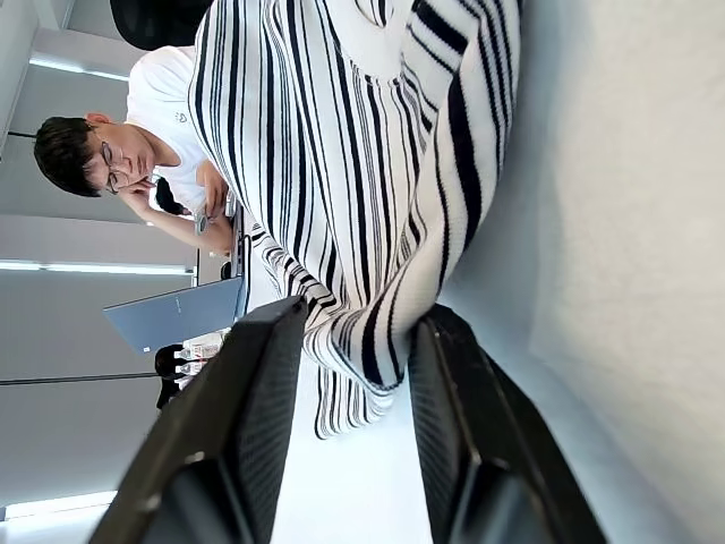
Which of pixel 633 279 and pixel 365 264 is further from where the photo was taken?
pixel 365 264

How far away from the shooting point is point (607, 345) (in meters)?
0.069

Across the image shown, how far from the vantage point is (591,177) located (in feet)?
0.235

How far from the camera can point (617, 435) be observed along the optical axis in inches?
2.63

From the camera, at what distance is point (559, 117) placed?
7.7cm

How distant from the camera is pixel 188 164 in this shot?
3.311ft

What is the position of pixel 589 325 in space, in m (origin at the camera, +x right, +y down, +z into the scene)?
(0.047, 0.007, 0.071)

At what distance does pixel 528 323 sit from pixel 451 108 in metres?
0.052

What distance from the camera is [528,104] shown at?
3.23 inches

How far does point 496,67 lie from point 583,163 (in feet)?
0.092

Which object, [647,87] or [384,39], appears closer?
[647,87]

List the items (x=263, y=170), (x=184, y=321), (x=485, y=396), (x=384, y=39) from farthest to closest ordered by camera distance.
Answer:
(x=184, y=321) > (x=263, y=170) > (x=384, y=39) > (x=485, y=396)

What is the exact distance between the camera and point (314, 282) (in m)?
0.154

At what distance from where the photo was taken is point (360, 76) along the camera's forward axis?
131 millimetres

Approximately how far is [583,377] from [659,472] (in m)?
0.019

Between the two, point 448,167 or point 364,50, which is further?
point 364,50

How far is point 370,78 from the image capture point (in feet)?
0.419

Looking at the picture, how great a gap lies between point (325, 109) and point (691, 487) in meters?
0.158

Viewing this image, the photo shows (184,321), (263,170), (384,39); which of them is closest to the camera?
(384,39)

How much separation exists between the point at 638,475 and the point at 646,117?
0.067 meters

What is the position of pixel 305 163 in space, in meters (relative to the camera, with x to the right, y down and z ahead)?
(-0.027, -0.058, 0.156)

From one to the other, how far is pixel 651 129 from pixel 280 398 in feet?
0.294

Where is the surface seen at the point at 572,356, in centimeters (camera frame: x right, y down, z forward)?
(4.4, 1.4, 7.4)
